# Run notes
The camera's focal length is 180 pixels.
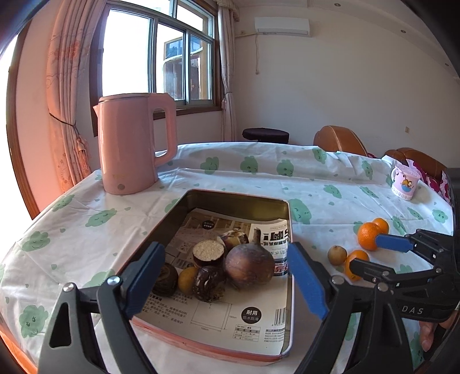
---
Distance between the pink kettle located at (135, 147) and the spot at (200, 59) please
213.8cm
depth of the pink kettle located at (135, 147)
32.1cm
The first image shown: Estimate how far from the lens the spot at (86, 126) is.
70.5cm
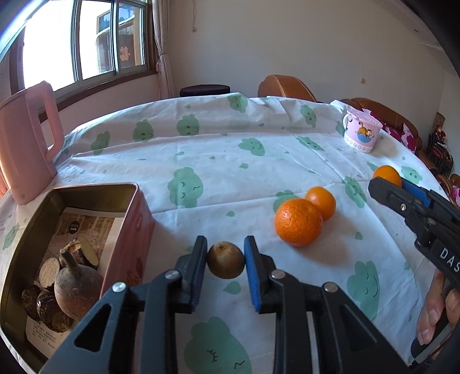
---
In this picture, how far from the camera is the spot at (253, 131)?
33.8cm
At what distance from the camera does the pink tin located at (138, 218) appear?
13.3cm
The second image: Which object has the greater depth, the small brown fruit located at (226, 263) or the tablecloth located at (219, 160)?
the tablecloth
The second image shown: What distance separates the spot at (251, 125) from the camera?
33.6cm
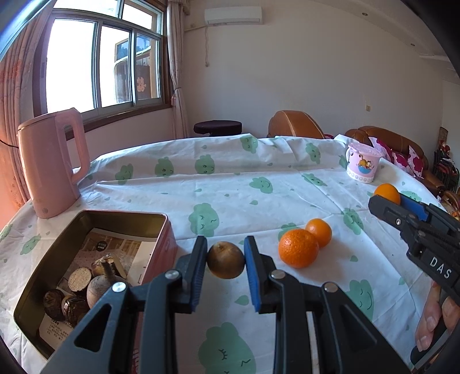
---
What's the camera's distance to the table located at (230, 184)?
34.0cm
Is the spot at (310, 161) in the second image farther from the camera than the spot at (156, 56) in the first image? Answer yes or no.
no
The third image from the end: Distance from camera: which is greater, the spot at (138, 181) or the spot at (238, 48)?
the spot at (238, 48)
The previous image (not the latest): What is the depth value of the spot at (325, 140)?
33.8cm
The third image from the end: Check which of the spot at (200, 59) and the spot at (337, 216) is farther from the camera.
the spot at (200, 59)
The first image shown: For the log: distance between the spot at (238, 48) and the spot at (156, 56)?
149.7cm
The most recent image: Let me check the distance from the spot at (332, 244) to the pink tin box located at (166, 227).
20.8cm
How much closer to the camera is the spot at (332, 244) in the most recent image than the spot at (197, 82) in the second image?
181.2cm
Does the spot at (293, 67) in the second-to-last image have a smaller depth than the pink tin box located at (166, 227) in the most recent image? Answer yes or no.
no
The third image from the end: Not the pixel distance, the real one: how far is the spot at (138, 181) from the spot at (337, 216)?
40.3cm
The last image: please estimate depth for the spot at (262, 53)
176.0cm
